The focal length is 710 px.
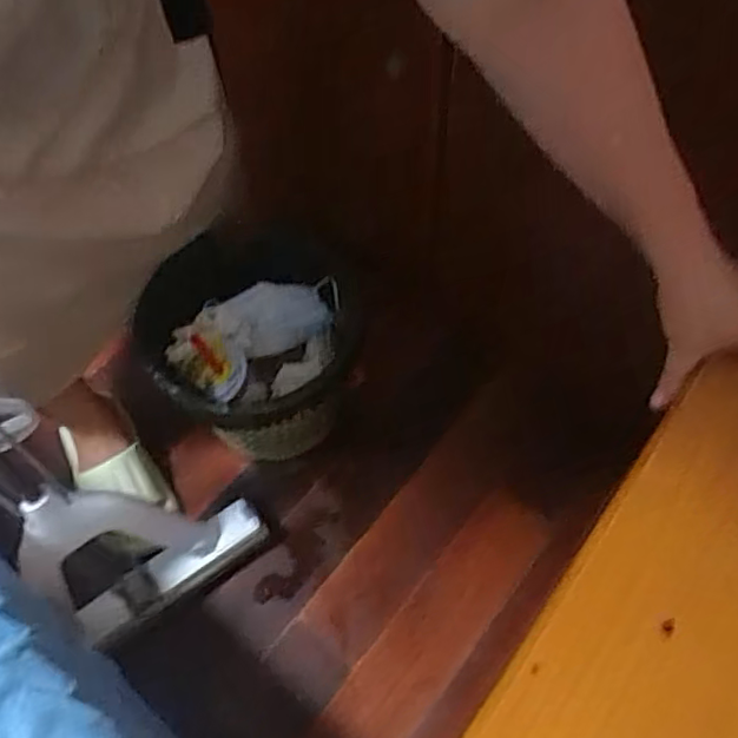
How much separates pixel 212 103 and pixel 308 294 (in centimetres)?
28.8

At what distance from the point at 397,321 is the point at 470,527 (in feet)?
0.989

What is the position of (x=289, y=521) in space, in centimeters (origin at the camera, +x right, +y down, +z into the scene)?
(-11.5, 22.1, 103.1)

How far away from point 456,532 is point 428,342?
0.257m

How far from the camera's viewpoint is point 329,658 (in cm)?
88.2

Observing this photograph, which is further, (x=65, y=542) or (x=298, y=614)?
(x=298, y=614)

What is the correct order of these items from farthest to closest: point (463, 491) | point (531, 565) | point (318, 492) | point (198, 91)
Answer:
point (318, 492), point (463, 491), point (531, 565), point (198, 91)

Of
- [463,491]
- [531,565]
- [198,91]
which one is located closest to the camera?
[198,91]

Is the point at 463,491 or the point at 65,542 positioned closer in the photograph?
the point at 65,542

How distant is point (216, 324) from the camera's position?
37.30 inches

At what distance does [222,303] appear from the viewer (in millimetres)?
954

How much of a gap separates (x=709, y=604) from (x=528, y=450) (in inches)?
17.58

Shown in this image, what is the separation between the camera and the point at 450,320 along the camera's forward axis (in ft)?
3.122

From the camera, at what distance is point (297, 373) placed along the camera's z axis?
36.66 inches

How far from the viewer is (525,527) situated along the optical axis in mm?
872

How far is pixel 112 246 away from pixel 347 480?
46.4 centimetres

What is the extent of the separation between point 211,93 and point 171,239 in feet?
0.567

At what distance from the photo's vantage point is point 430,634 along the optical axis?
927mm

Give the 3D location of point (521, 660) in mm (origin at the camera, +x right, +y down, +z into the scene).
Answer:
(89, 170, 414)

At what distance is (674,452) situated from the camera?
565mm

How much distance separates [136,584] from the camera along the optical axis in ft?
2.844

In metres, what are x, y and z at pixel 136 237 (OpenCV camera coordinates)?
(-0.250, -0.141, 0.766)

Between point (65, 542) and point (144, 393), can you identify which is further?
point (144, 393)
